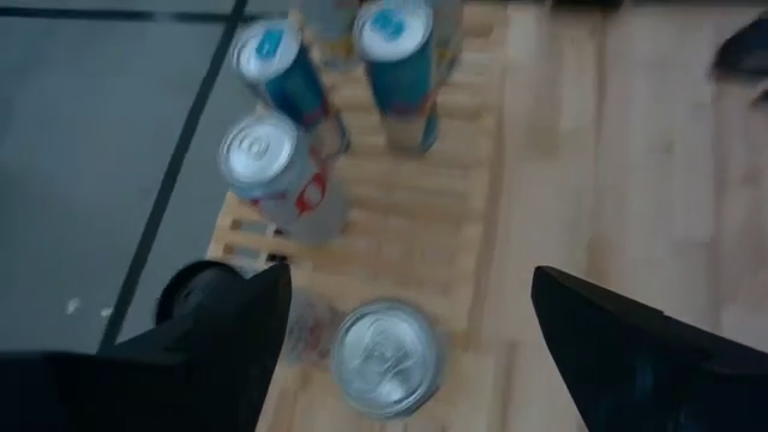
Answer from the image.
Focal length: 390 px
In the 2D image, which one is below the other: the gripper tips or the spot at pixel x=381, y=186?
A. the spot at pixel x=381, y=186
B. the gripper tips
B. the gripper tips
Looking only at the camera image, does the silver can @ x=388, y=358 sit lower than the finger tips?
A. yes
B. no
A. yes
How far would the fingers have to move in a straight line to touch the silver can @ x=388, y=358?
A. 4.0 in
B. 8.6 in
A. 4.0 in
